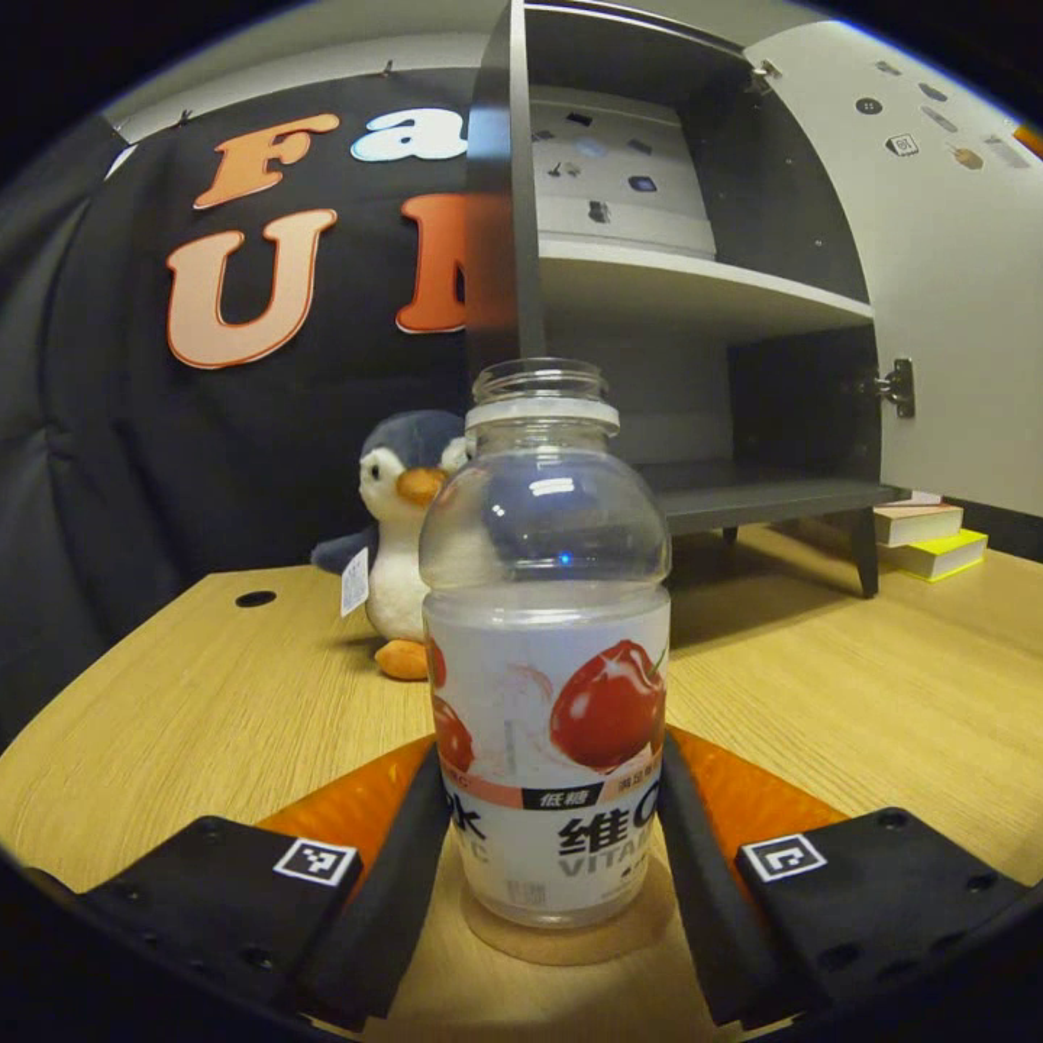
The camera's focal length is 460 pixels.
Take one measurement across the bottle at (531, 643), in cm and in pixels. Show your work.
Actual span ≈ 5.2 cm
Edges: (429, 643), (668, 643)
Span in the image = 668 - 429 = 239 px
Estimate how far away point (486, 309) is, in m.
0.362
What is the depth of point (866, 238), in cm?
29.5
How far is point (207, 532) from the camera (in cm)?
62.8
